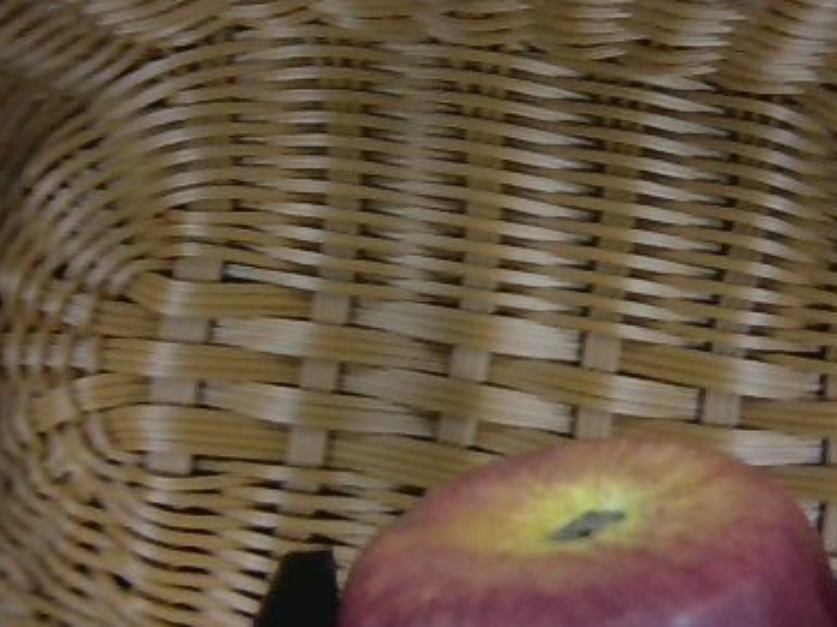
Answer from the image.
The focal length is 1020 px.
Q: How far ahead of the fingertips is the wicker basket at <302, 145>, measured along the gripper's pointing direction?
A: Roughly 9.3 centimeters.
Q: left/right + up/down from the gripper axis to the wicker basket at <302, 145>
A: Left 6.2 centimeters; up 6.6 centimeters.
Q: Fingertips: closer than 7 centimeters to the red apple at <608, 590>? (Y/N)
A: Y.
